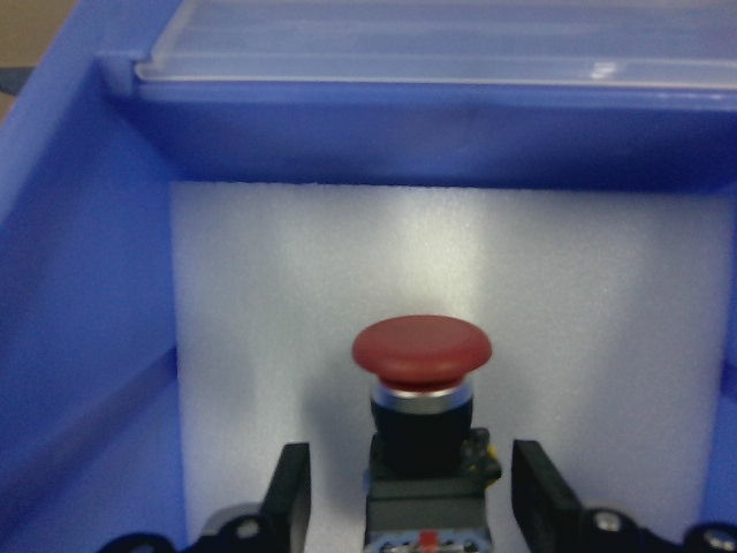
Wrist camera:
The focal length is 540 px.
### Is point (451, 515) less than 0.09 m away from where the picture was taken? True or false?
False.

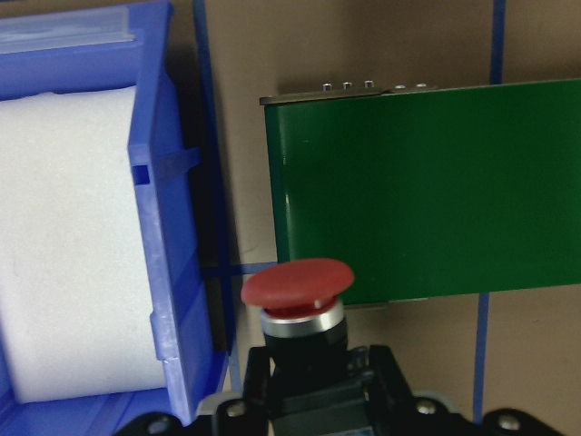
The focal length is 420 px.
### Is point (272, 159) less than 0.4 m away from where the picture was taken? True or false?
True.

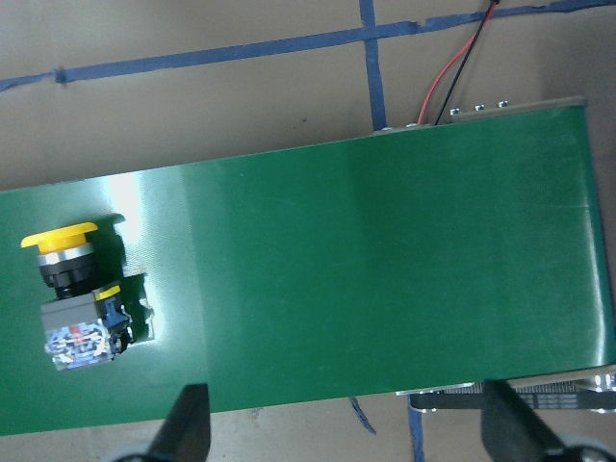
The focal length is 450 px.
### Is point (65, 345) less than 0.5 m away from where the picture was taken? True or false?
True.

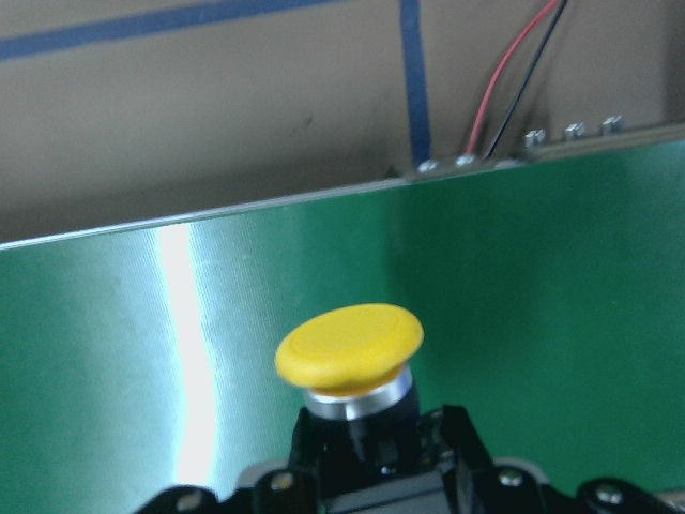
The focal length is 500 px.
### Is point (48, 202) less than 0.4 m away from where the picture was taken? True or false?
True.

